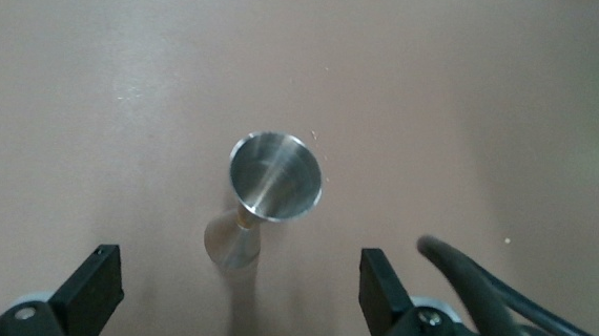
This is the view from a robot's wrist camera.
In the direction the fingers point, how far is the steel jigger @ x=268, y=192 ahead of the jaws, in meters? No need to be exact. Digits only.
0.07
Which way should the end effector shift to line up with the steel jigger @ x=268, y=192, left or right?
right
